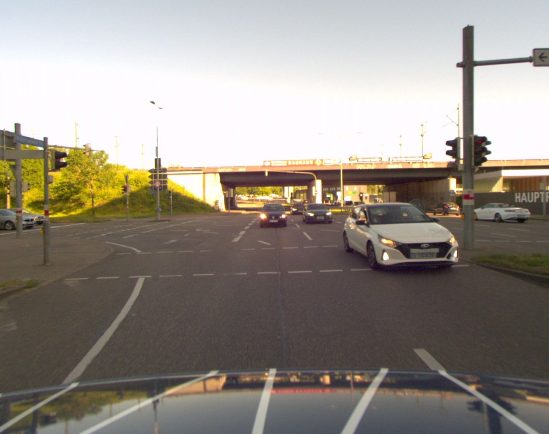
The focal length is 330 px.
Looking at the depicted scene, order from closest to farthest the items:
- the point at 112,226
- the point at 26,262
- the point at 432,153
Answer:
the point at 26,262, the point at 112,226, the point at 432,153

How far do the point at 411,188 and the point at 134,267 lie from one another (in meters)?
60.7

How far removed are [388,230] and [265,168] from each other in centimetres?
4289

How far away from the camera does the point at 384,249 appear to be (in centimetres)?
748

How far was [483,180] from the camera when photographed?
42.2 meters

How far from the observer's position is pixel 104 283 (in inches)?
293

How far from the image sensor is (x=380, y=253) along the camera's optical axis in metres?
7.56

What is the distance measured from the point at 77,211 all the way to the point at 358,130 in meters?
38.4

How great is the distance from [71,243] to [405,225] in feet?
49.7

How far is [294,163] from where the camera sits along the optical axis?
50429 millimetres

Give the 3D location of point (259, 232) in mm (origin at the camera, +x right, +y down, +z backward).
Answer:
(-835, 833, -17865)

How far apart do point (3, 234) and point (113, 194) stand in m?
27.6

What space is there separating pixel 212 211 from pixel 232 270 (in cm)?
3990

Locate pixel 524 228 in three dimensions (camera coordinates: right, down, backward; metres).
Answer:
(13.42, 0.61, -17.81)

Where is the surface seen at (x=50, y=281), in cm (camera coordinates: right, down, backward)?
(-526, 149, -778)

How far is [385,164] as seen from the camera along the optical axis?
48.8 metres

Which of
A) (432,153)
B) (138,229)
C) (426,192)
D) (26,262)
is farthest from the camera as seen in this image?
(426,192)

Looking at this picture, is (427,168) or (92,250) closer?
(92,250)

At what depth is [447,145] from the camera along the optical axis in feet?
29.8

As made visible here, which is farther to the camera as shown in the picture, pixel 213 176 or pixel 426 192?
pixel 426 192

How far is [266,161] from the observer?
49880 millimetres

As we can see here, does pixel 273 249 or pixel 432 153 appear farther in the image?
pixel 432 153

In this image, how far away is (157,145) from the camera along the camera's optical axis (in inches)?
1125
